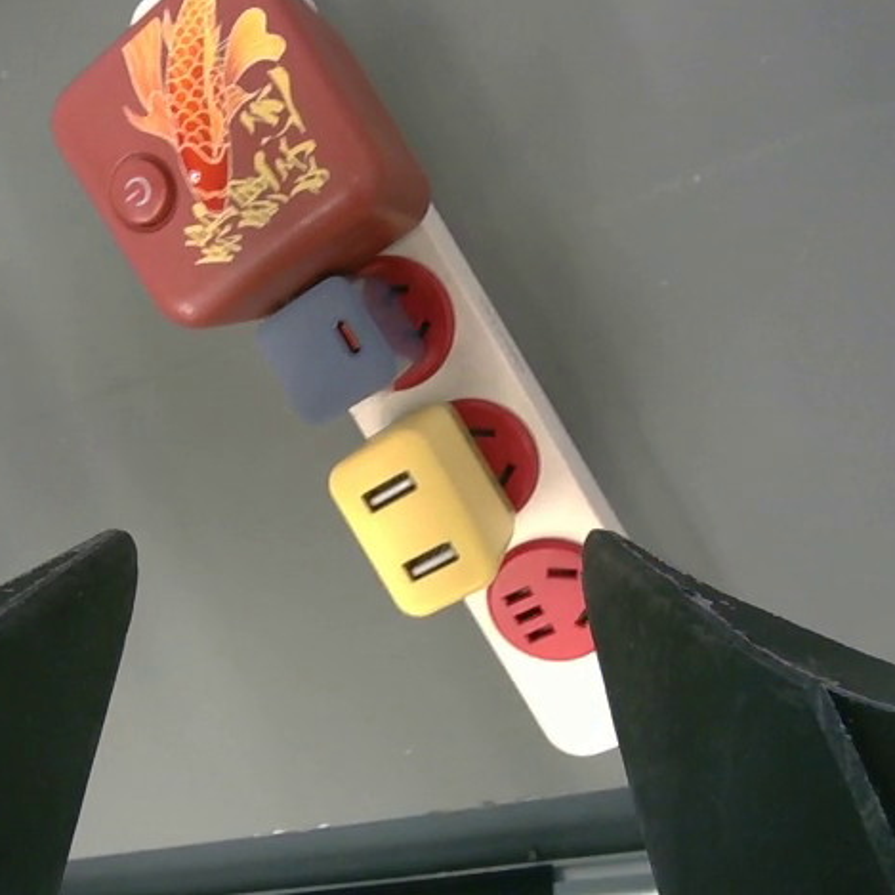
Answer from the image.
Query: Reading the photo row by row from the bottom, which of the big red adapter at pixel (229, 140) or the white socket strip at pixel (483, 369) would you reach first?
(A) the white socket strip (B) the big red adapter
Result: (A) the white socket strip
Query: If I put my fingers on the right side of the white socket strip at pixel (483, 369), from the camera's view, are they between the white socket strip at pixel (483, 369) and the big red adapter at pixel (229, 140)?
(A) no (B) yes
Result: (A) no
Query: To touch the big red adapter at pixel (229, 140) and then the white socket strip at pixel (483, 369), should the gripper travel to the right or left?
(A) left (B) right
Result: (B) right
